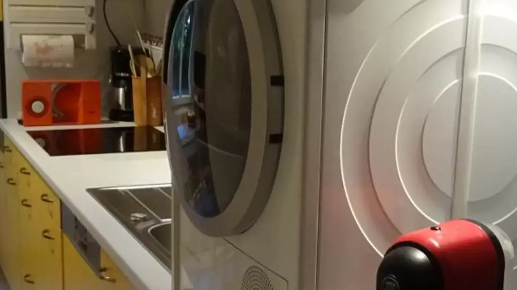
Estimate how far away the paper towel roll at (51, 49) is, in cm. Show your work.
Endpoints: (21, 51), (75, 51)
Real span ≈ 21.6 cm
Span in the image = 75 − 21 = 54 px
Focal length ≈ 880 px
Distance from the camera = focal length × real span ÷ span in the image = 880 × 21.6 ÷ 54 = 352.0 cm
